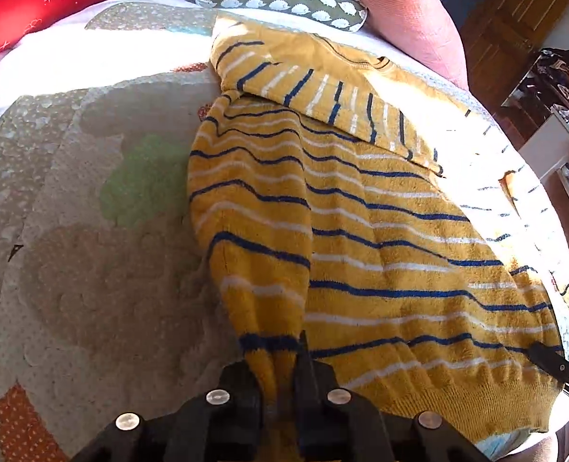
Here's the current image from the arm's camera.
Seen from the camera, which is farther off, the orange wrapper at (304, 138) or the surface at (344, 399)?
This photo doesn't show any orange wrapper.
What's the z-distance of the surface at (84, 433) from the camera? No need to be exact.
91 mm
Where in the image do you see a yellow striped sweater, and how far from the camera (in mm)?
(375, 237), 211 mm
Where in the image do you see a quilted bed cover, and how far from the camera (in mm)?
(54, 237), 143 mm
